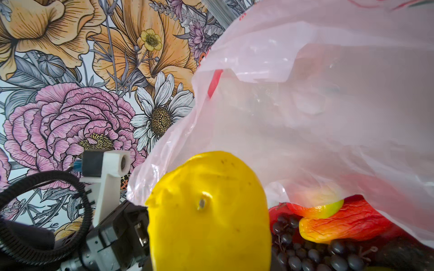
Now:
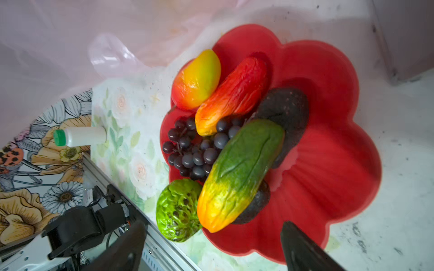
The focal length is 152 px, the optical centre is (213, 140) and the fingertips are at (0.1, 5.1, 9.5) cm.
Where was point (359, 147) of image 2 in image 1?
out of view
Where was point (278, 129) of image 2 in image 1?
out of view
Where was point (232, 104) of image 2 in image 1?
[352, 232]
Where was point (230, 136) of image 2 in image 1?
[350, 264]
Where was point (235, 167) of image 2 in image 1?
out of view
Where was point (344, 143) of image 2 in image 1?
out of view
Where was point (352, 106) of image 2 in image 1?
out of view
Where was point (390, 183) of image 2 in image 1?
out of view
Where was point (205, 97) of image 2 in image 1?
[324, 217]
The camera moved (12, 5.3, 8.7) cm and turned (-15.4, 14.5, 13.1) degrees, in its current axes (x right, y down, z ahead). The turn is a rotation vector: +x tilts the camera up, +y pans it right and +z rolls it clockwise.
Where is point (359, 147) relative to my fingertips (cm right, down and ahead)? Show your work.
Same point in image 1: out of view, so can't triangulate
Depth by eye ≈ 12.6 cm
Right of the camera = (x − centre x) × depth / focal length = (359 − 213) × 12.6 / 152 = 12.1 cm
Down from the camera = (y − centre y) × depth / focal length = (147 − 140) × 12.6 / 152 = 0.6 cm
Offset = (right, down, depth) − fingertips = (12.1, 0.6, 12.6) − (0.1, 5.1, 9.5) = (12.0, -4.5, 3.1) cm
Would the fingertips close on that exact spot? no
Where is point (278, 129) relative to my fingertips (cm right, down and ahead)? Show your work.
Same point in image 1: out of view, so can't triangulate
Depth by eye ≈ 13.1 cm
Right of the camera = (x − centre x) × depth / focal length = (278 − 213) × 13.1 / 152 = 5.6 cm
Down from the camera = (y − centre y) × depth / focal length = (129 − 140) × 13.1 / 152 = -0.9 cm
Offset = (right, down, depth) − fingertips = (5.6, -0.9, 13.1) − (0.1, 5.1, 9.5) = (5.5, -6.0, 3.6) cm
Would the fingertips close on that exact spot? no
